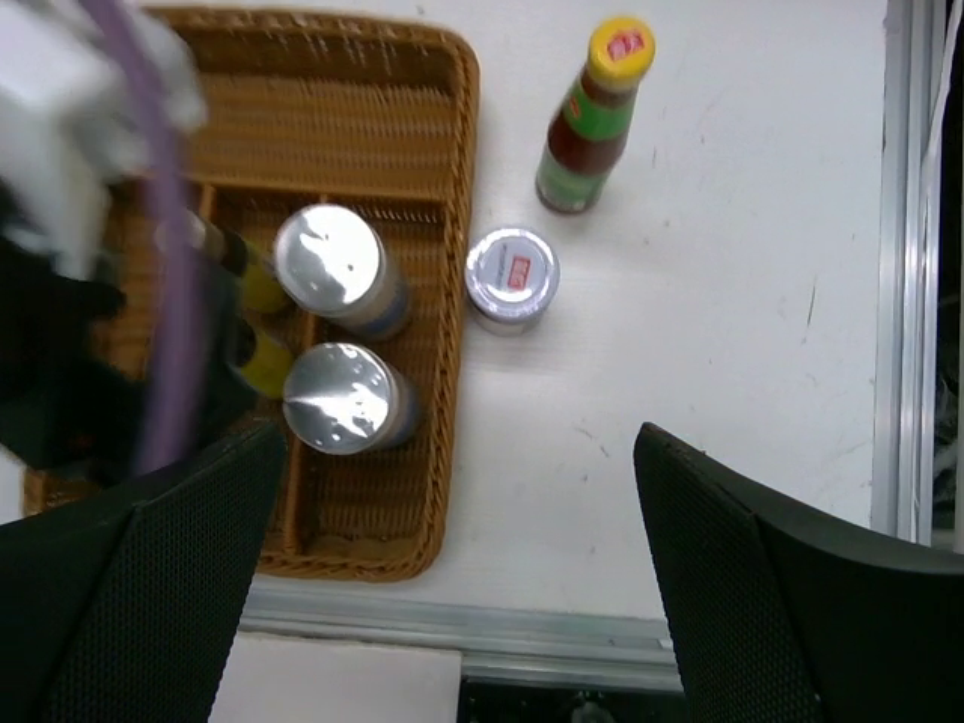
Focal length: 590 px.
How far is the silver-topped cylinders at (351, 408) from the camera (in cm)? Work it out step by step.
Actual size ≈ 5.8 cm
Edges: (351, 344), (351, 454)
Size in the image = 454 − 344 = 110 px
Distance = focal length × actual size ÷ size in the image = 590 × 5.8 ÷ 110 = 31.1 cm
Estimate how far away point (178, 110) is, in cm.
16.8
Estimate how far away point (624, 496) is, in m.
0.464
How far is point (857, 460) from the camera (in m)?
0.465
